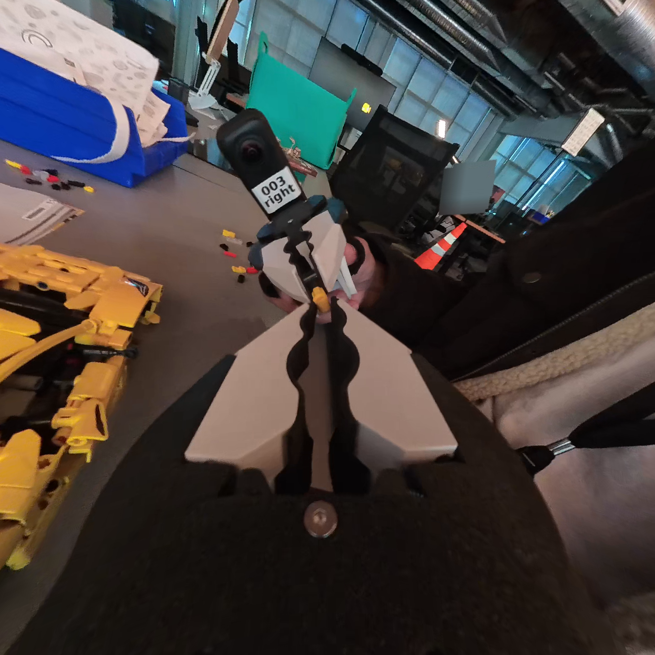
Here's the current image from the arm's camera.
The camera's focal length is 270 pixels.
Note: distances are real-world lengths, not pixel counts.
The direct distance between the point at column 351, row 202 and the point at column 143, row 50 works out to 0.91 m.
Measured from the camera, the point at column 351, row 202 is 1.24 m away.
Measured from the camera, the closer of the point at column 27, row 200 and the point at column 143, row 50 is the point at column 27, row 200.
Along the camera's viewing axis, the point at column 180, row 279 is 0.30 m out.
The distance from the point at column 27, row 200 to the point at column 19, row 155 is 0.12 m.
